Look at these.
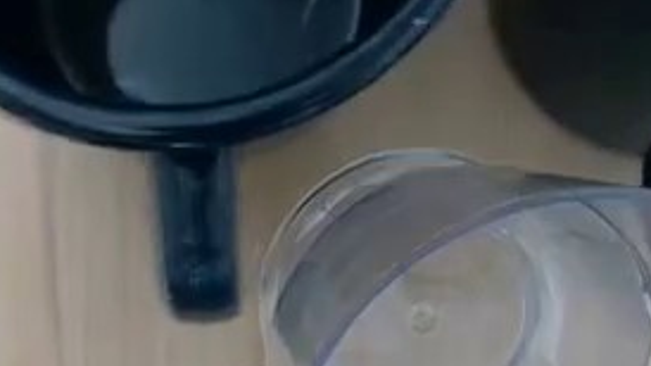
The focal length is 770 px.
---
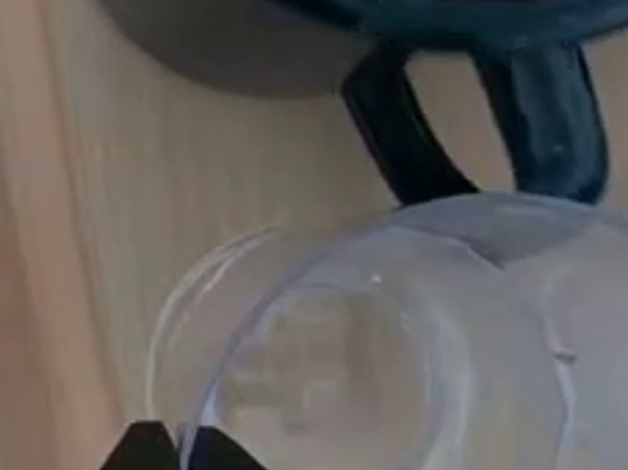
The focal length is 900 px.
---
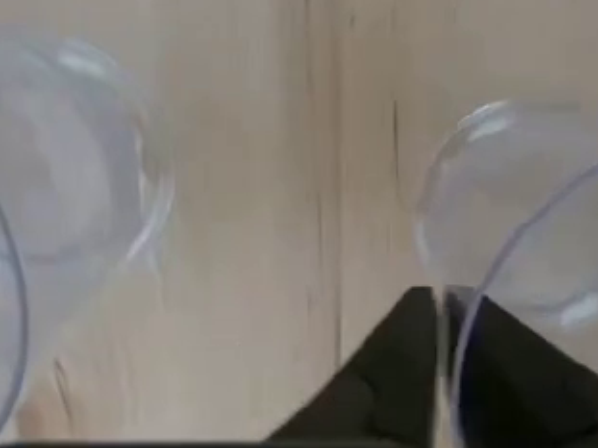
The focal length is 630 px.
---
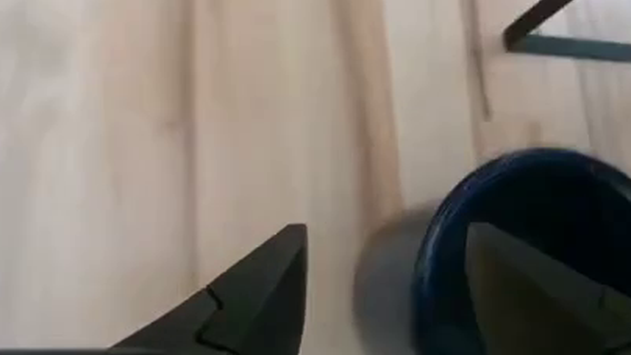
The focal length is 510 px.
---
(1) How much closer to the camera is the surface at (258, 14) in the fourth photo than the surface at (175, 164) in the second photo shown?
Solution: 9.7 centimeters
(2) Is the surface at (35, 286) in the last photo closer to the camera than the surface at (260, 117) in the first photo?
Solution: no
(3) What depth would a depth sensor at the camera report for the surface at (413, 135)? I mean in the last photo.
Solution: 23.8 centimeters
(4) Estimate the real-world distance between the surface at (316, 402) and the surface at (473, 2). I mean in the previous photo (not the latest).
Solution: 11.6 centimeters
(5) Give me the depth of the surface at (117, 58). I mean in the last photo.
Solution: 21.6 centimeters
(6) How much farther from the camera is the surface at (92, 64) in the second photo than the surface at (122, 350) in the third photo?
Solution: 13.9 centimeters
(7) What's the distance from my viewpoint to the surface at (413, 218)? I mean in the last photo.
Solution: 23.1 centimeters
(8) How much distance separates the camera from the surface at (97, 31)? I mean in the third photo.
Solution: 15.6 centimeters
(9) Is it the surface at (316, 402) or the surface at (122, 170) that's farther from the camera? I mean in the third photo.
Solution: the surface at (122, 170)
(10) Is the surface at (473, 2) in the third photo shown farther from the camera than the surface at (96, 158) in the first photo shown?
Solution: no
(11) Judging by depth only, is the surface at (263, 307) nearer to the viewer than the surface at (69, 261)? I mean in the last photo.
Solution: yes
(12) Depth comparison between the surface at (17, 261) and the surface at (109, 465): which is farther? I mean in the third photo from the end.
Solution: the surface at (17, 261)
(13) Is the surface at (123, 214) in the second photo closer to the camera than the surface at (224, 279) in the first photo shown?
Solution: no
